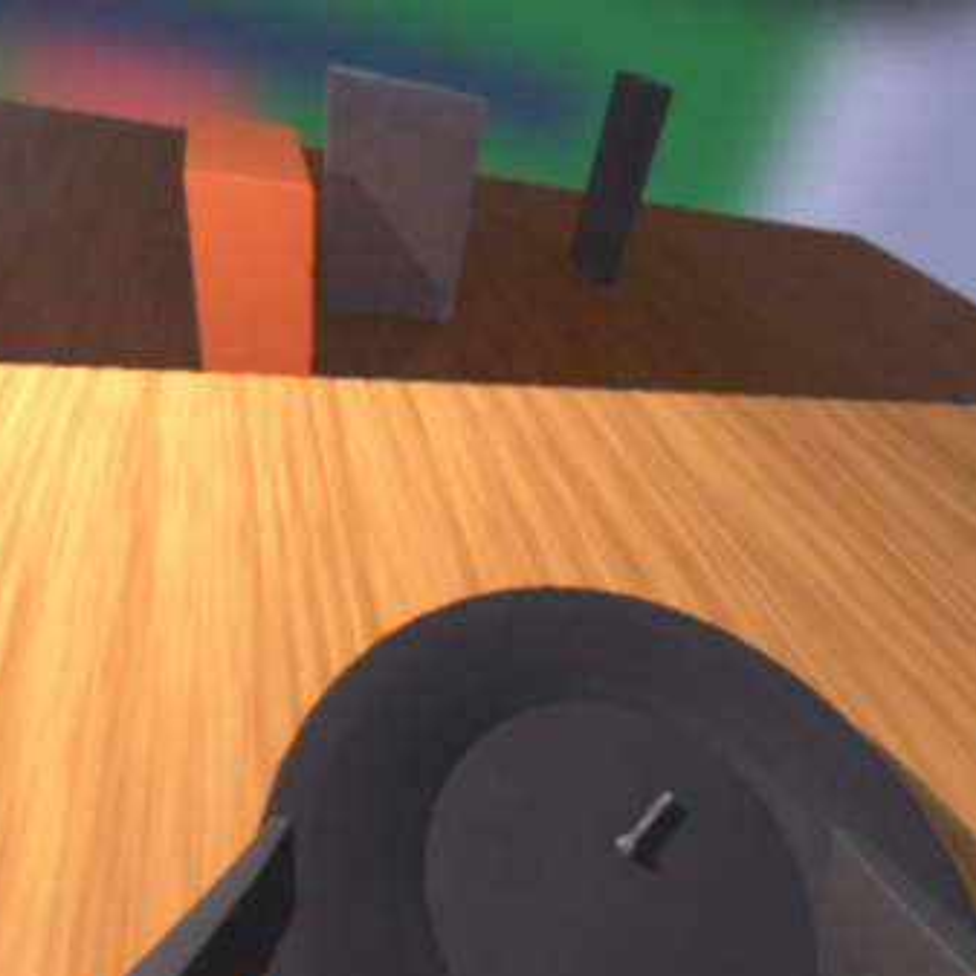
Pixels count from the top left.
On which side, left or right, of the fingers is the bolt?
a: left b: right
b

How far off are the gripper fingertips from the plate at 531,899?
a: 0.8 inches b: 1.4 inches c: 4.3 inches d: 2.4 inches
d

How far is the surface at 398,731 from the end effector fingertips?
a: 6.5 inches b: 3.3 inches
b

